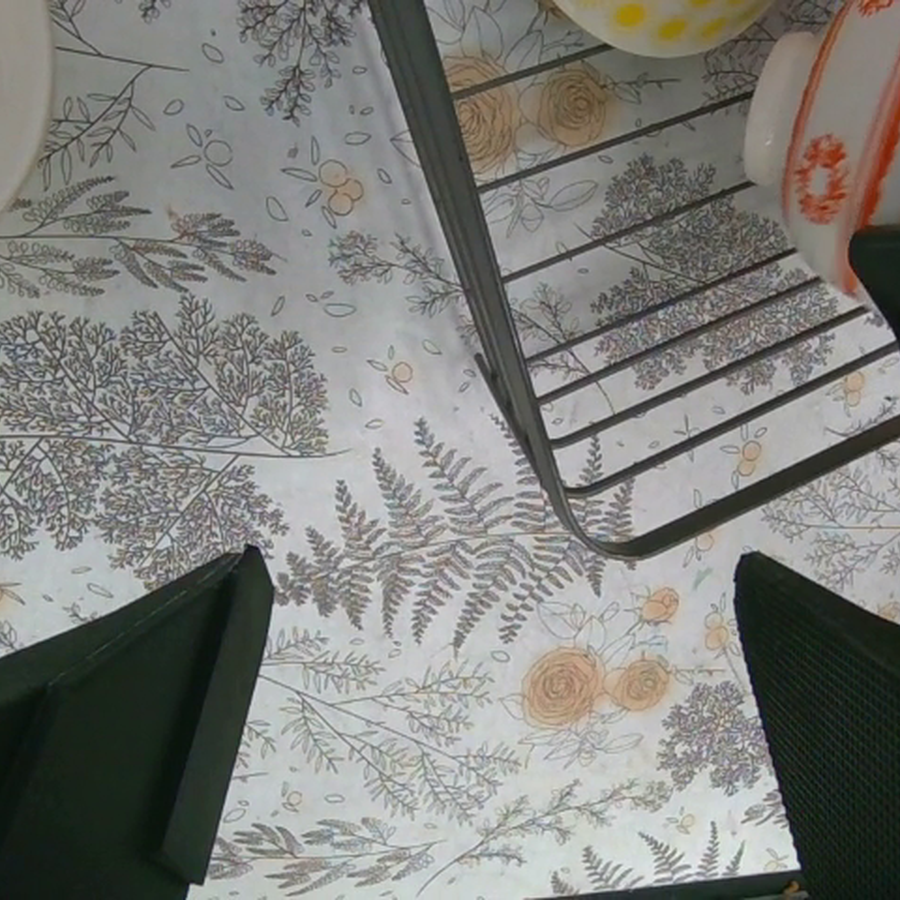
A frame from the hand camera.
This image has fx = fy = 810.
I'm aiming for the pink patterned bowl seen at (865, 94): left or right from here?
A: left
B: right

B

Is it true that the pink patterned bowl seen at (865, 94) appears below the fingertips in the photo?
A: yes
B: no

B

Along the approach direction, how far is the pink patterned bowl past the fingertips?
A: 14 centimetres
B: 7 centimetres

A

